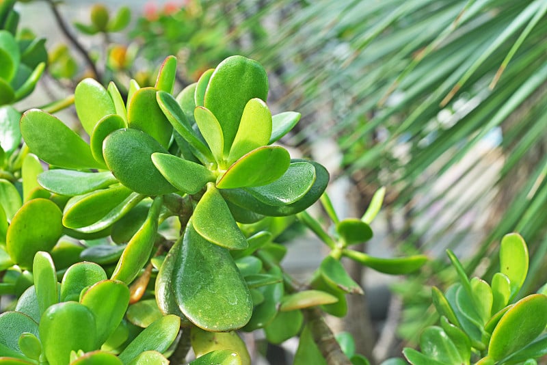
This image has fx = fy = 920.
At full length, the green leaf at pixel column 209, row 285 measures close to 4 centimeters.
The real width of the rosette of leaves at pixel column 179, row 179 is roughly 12 centimeters.
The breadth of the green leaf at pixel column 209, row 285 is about 3 centimeters.
